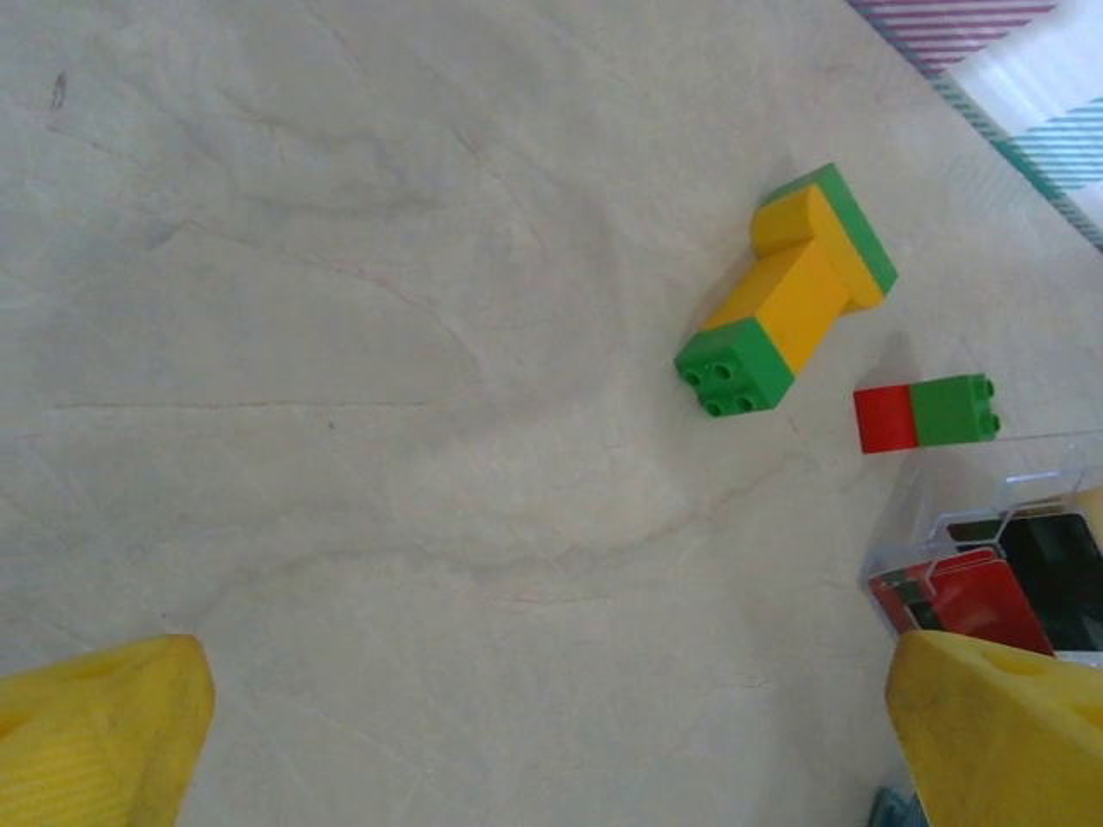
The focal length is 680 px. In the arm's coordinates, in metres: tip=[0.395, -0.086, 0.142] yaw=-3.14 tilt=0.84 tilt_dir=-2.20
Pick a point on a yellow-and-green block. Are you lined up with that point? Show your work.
Yellow-and-green block: pixel (821, 267)
Going straight down, the gripper lands at: (309, 608)
Gap right in the image ~ 0.192 m
Gap up in the image ~ 0.133 m
Image right, in the arm's axes = (cos(yaw), sin(yaw)) = (cos(-3.14), sin(-3.14)) = (-1.000, -0.002)
Image up, in the arm's axes = (-sin(yaw), cos(yaw)) = (0.002, -1.000)
Move = gap right * image right + gap up * image up = 0.192 * (-1.000, -0.002) + 0.133 * (0.002, -1.000) = (-0.192, -0.133) m
Target = tip + move = (0.395, -0.086) + (-0.192, -0.133) = (0.203, -0.219) m
Length of the move = sqrt((-0.192)**2 + (-0.133)**2) = 0.234 m
Lined up (within 0.02 m)? 0.234 >= 0.02, so no
